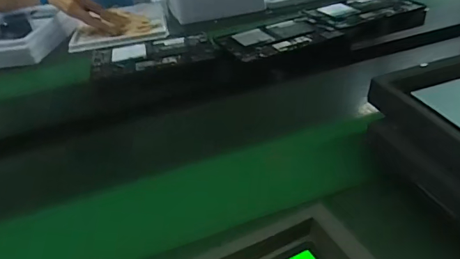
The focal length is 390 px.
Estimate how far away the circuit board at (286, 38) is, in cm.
87.0
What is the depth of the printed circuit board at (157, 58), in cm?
85.0
